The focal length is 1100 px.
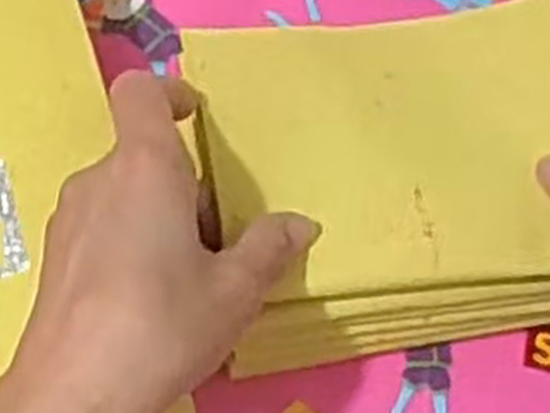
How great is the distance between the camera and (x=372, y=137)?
422 millimetres

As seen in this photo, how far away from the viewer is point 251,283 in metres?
0.342

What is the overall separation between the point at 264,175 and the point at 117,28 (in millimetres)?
128

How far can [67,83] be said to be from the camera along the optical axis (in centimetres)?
41.6

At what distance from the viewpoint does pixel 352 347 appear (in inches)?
16.86

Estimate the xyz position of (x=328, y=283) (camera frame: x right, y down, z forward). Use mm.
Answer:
(18, 27, 393)

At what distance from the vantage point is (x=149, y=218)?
0.327m

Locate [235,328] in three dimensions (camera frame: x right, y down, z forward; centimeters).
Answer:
(-1.2, 3.6, 33.1)

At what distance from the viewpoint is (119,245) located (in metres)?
0.320

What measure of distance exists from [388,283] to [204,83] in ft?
0.334

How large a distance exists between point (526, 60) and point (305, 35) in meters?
0.085

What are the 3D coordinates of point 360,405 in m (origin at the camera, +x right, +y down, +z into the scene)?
(0.033, 0.078, 0.443)

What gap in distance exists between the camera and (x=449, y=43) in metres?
0.444

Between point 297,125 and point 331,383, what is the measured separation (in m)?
0.105

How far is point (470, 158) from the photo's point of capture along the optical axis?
1.379 ft

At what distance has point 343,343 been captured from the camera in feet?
1.395
